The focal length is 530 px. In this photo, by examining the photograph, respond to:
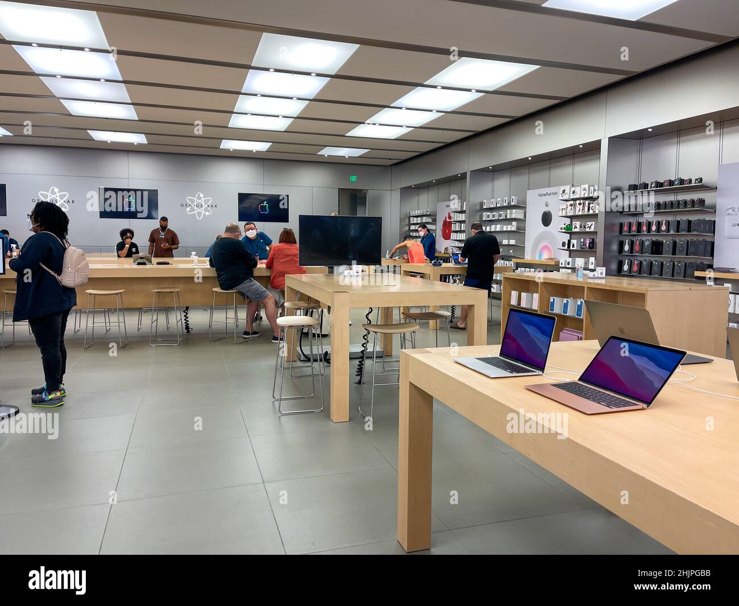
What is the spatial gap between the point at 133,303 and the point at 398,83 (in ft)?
16.1

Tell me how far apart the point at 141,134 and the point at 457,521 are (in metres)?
11.5

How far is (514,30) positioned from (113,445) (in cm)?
560

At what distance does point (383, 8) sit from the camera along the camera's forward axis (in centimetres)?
525

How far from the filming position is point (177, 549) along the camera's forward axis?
2.20m

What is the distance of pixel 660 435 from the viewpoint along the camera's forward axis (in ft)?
4.34

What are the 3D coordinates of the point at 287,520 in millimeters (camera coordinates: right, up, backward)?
(-379, -1002, -2441)

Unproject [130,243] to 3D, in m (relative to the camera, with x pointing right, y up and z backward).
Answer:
(-4.40, 1.10, -9.73)

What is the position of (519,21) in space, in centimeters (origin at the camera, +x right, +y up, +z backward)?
(158, 296, -557)

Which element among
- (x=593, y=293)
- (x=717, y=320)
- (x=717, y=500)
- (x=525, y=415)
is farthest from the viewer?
(x=593, y=293)

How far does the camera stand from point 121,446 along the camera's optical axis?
3.37 m

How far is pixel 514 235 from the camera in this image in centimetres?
1123

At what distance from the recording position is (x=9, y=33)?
593 cm

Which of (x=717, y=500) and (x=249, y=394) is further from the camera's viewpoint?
(x=249, y=394)

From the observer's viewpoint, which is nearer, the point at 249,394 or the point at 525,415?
the point at 525,415

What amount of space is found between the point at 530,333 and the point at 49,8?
5.92 meters

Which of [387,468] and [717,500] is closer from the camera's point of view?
[717,500]

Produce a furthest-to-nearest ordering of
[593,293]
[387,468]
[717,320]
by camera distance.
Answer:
[593,293] > [717,320] > [387,468]

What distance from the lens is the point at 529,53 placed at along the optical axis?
648 centimetres

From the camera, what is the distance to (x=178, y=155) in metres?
13.8

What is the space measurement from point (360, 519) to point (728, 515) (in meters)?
1.78

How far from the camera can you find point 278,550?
2199 millimetres

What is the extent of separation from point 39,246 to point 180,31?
329 centimetres
